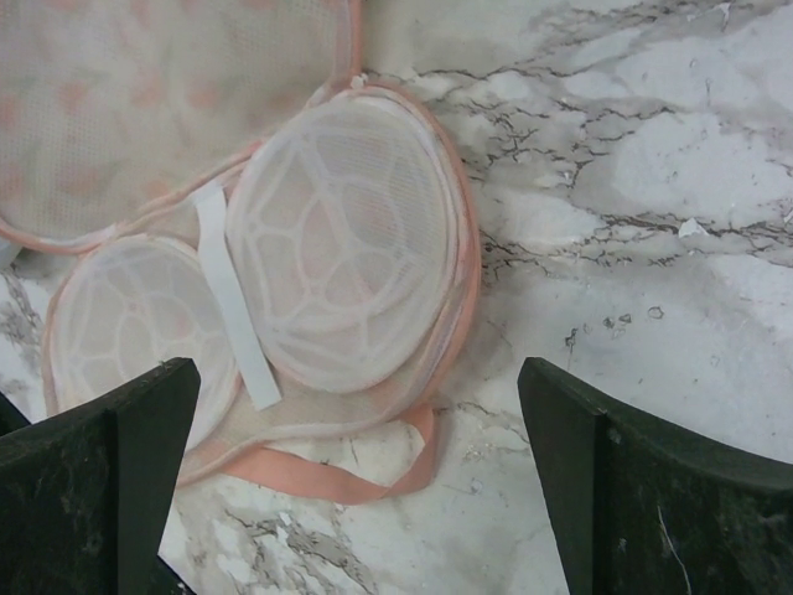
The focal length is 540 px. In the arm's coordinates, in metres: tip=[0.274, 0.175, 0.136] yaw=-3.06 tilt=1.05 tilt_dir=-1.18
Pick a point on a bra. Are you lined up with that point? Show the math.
Bra: at (169, 139)
Where the gripper would land if lowered straight down: (484, 361)
Error right in the image ≈ -0.192 m
Error up in the image ≈ 0.138 m
Image right, in the arm's axes = (cos(yaw), sin(yaw)) = (cos(-3.06), sin(-3.06)) = (-0.997, -0.082)
Image up, in the arm's axes = (-sin(yaw), cos(yaw)) = (0.082, -0.997)
Move = error right · image right + error up · image up = -0.192 · (-0.997, -0.082) + 0.138 · (0.082, -0.997) = (0.203, -0.122) m
Goal = tip + move = (0.274, 0.175) + (0.203, -0.122) = (0.477, 0.053) m
Distance to move = √(0.203² + (-0.122)²) = 0.237 m
Lined up (within 0.02 m)? 0.237 ≥ 0.02, so no
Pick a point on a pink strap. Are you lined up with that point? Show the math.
Pink strap: at (281, 471)
Where the gripper would land if lowered straight down: (484, 361)
Error right in the image ≈ -0.118 m
Error up in the image ≈ -0.063 m
Image right, in the arm's axes = (cos(yaw), sin(yaw)) = (cos(-3.06), sin(-3.06)) = (-0.997, -0.082)
Image up, in the arm's axes = (-sin(yaw), cos(yaw)) = (0.082, -0.997)
Move = error right · image right + error up · image up = -0.118 · (-0.997, -0.082) + (-0.063) · (0.082, -0.997) = (0.112, 0.072) m
Goal = tip + move = (0.274, 0.175) + (0.112, 0.072) = (0.386, 0.247) m
Distance to move = √(0.112² + 0.072²) = 0.133 m
Lined up (within 0.02 m)? 0.133 ≥ 0.02, so no
